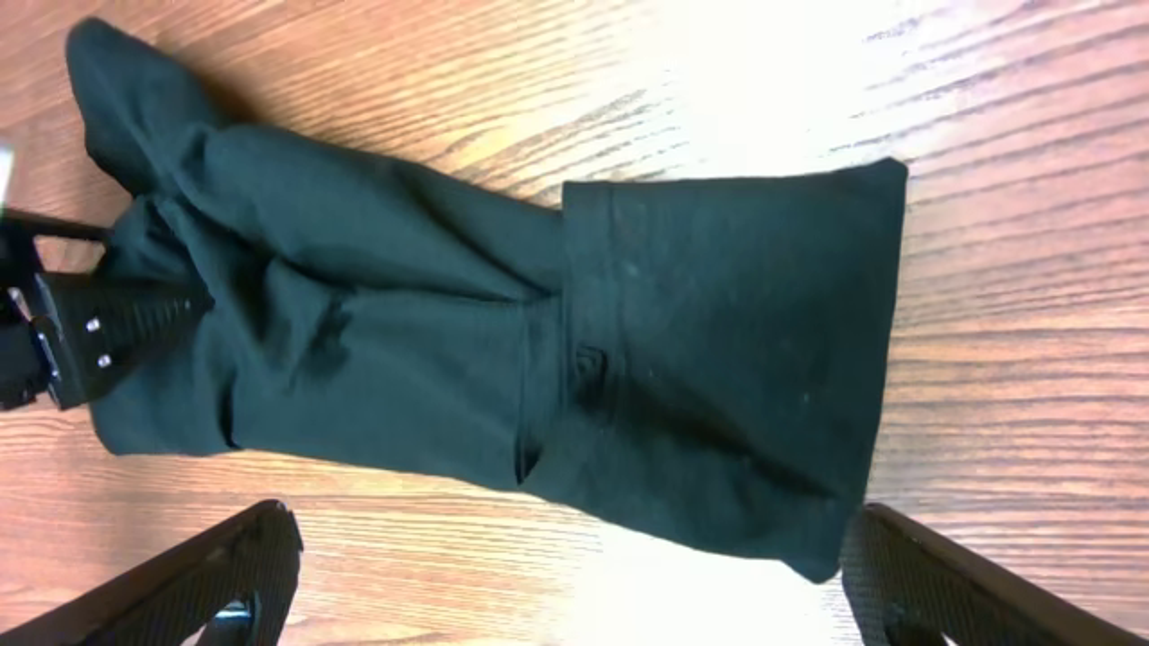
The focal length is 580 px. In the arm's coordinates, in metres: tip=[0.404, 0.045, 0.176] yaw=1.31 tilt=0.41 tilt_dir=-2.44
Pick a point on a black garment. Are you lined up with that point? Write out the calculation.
Black garment: pixel (613, 357)
Spot straight below the gripper: (704, 326)
Offset right in the picture ~ -0.042 m
Offset up in the picture ~ -0.018 m
Picture right, in the arm's axes = (cos(yaw), sin(yaw)) = (cos(1.31), sin(1.31)) = (0.258, 0.966)
Picture up, in the arm's axes = (-sin(yaw), cos(yaw)) = (-0.966, 0.258)
Move = offset right * picture right + offset up * picture up = -0.042 * (0.258, 0.966) + (-0.018) * (-0.966, 0.258) = (0.007, -0.045) m
Goal = tip + move = (0.404, 0.045) + (0.007, -0.045) = (0.411, 0.000) m
Length of the move = sqrt(0.007**2 + (-0.045)**2) = 0.046 m
Lined up (within 0.02 m)? 0.046 >= 0.02, so no
